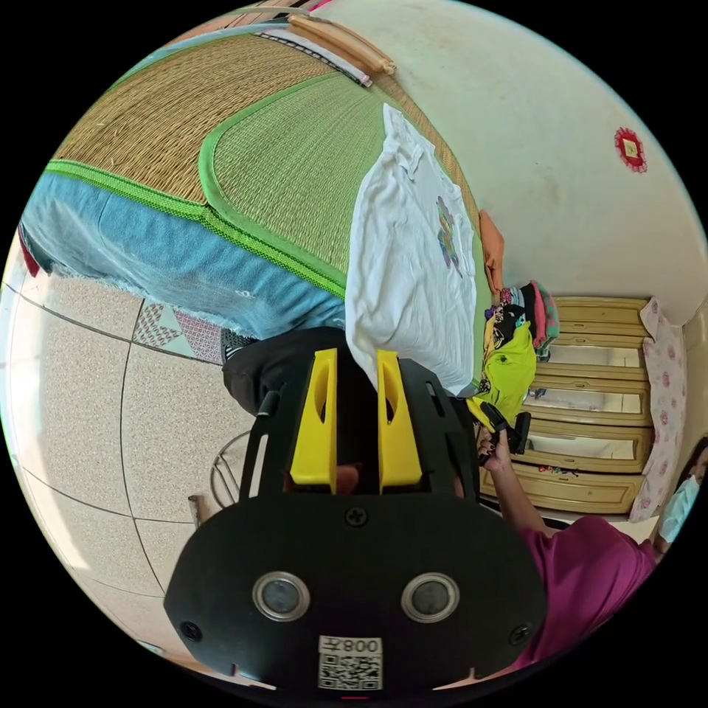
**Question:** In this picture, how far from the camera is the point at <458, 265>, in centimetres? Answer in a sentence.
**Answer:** Along the camera's viewing axis, the point at <458, 265> is 52.7 cm out.

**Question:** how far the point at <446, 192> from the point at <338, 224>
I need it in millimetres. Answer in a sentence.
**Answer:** The distance from the point at <446, 192> to the point at <338, 224> is 569 mm.

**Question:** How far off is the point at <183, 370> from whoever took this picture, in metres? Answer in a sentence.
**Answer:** The point at <183, 370> appears at a camera distance of 0.538 m.

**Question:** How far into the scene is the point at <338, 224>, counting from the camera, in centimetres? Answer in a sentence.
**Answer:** From the lens, the point at <338, 224> is about 22.5 cm away.

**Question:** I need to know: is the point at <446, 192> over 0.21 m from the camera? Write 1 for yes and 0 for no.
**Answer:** 1

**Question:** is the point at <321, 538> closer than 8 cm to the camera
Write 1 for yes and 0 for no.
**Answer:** 1

